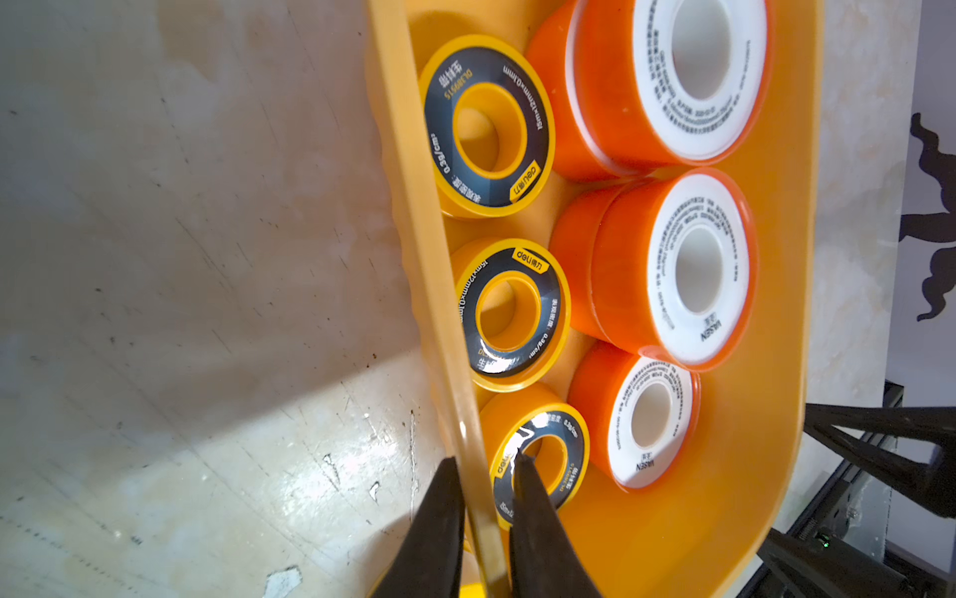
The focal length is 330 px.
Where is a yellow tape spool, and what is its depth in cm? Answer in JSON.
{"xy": [513, 293], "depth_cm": 13.8}
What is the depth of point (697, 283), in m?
0.136
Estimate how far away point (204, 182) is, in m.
0.093
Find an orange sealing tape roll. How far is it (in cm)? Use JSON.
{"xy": [675, 245], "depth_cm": 12.1}
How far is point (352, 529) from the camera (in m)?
0.126
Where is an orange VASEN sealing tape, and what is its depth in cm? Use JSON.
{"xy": [672, 63], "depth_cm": 10.9}
